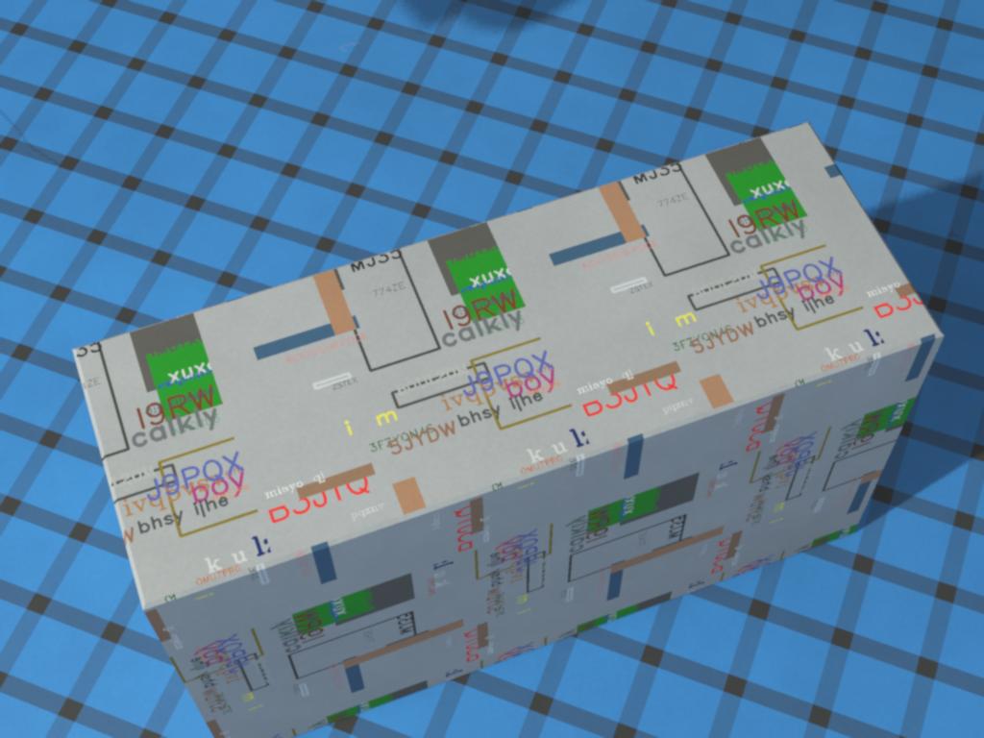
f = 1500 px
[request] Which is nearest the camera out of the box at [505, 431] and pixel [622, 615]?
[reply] the box at [505, 431]
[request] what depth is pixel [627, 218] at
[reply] 31.3 centimetres
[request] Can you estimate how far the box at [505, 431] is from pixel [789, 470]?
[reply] 7.5 centimetres
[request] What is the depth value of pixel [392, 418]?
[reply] 28.9 centimetres
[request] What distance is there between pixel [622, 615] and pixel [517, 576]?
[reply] 5.4 centimetres
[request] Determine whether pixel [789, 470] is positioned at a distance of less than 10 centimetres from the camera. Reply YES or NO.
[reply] NO
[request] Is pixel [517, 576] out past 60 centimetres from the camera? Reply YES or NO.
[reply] NO
